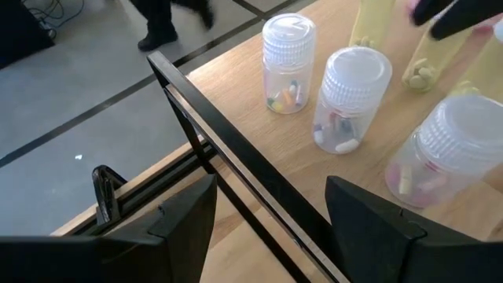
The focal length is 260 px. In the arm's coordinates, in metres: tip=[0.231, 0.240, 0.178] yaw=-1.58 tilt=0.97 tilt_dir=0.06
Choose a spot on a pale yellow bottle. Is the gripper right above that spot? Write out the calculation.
Pale yellow bottle: at (481, 81)
Where the gripper would land: (277, 200)
Offset right in the image ~ 0.134 m
Offset up in the image ~ 0.079 m
Image right, in the arm's axes = (cos(yaw), sin(yaw)) = (cos(-1.58), sin(-1.58)) = (-0.009, -1.000)
Image up, in the arm's axes = (-sin(yaw), cos(yaw)) = (1.000, -0.009)
Move = offset right * image right + offset up * image up = 0.134 * (-0.009, -1.000) + 0.079 * (1.000, -0.009) = (0.078, -0.135) m
Goal = tip + move = (0.231, 0.240) + (0.078, -0.135) = (0.309, 0.105) m
Distance to move = sqrt(0.078**2 + (-0.135)**2) = 0.156 m
Lined up (within 0.02 m)? 0.156 >= 0.02, so no
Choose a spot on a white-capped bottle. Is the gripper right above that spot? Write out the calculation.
White-capped bottle: at (288, 31)
Where the gripper would land: (277, 200)
Offset right in the image ~ 0.012 m
Offset up in the image ~ 0.093 m
Image right, in the arm's axes = (cos(yaw), sin(yaw)) = (cos(-1.58), sin(-1.58)) = (-0.009, -1.000)
Image up, in the arm's axes = (-sin(yaw), cos(yaw)) = (1.000, -0.009)
Move = offset right * image right + offset up * image up = 0.012 * (-0.009, -1.000) + 0.093 * (1.000, -0.009) = (0.093, -0.013) m
Goal = tip + move = (0.231, 0.240) + (0.093, -0.013) = (0.324, 0.227) m
Distance to move = sqrt(0.093**2 + (-0.013)**2) = 0.094 m
Lined up (within 0.02 m)? 0.094 >= 0.02, so no
